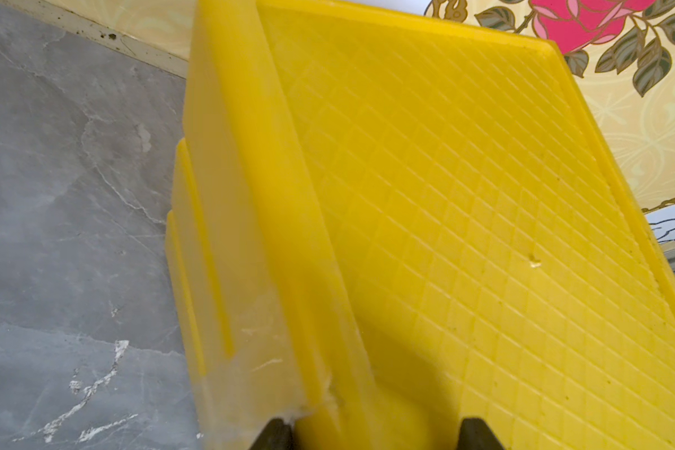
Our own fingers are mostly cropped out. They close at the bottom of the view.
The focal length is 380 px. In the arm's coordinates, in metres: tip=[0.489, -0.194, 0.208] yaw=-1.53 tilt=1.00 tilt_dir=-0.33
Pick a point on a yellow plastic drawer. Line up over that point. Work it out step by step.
Yellow plastic drawer: pixel (420, 272)
Going straight down, the gripper lands at: (368, 439)
Gap right in the picture ≈ 0.013 m
Gap up in the picture ≈ 0.041 m
Picture right, in the arm's axes = (cos(yaw), sin(yaw)) = (cos(-1.53), sin(-1.53)) = (0.041, -0.999)
Picture up, in the arm's axes = (-sin(yaw), cos(yaw)) = (0.999, 0.041)
Move = gap right × picture right + gap up × picture up = 0.013 × (0.041, -0.999) + 0.041 × (0.999, 0.041) = (0.041, -0.011) m
New position = tip + move = (0.489, -0.194) + (0.041, -0.011) = (0.530, -0.205) m
Distance to move = √(0.041² + (-0.011)²) = 0.042 m
Lined up before moving (within 0.02 m)? 0.042 ≥ 0.02, so no
